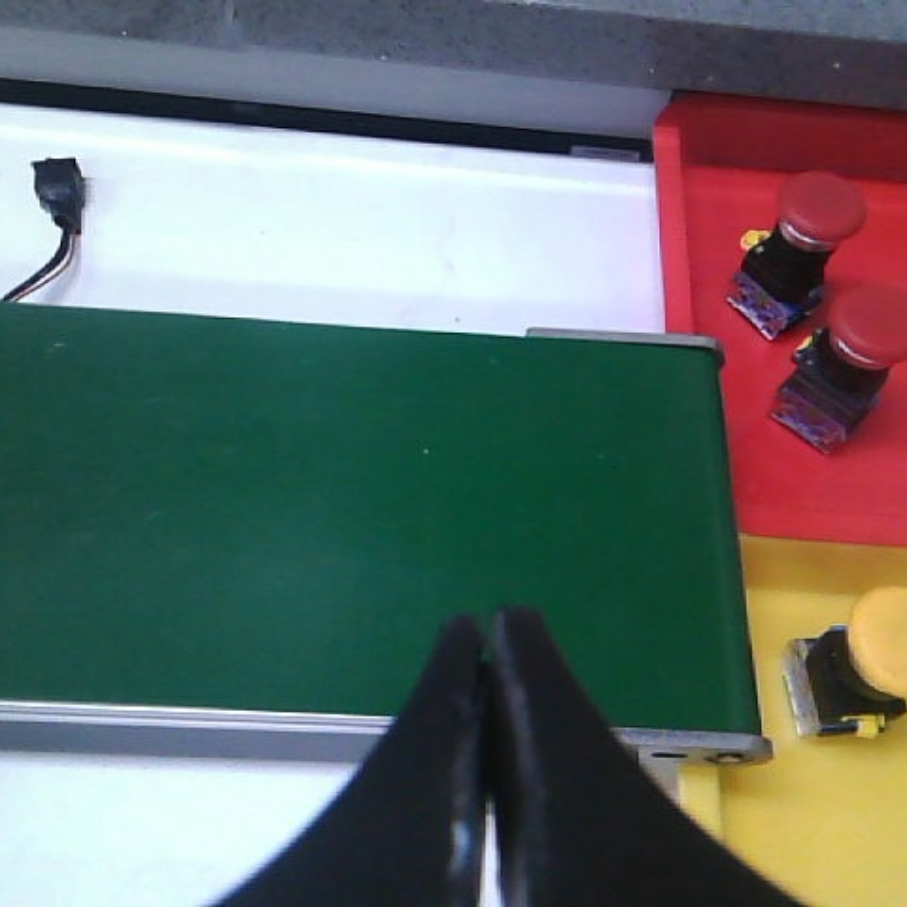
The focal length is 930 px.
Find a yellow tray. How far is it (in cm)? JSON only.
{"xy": [889, 821], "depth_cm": 34.4}
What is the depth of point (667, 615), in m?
0.31
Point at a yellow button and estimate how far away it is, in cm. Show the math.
Location: (904, 643)
Edge pixels: (905, 588), (905, 696)
Apparent size = 696 − 588 = 108 px
Physical size ≈ 3.5 cm
Depth = focal length × physical size ÷ apparent size = 930 × 3.5 ÷ 108 = 30.1 cm
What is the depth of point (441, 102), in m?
0.50
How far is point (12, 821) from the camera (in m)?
0.33
